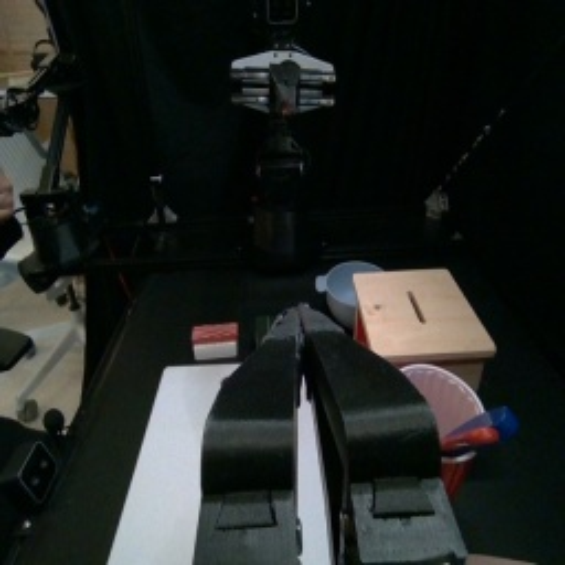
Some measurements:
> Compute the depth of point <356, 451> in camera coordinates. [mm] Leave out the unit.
72
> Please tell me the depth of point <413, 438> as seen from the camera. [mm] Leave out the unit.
72
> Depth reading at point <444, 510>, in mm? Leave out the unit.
69
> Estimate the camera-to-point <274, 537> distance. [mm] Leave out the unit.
66
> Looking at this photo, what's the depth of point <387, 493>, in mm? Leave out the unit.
71
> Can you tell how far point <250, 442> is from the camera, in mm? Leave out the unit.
72
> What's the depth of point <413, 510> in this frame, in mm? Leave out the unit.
69
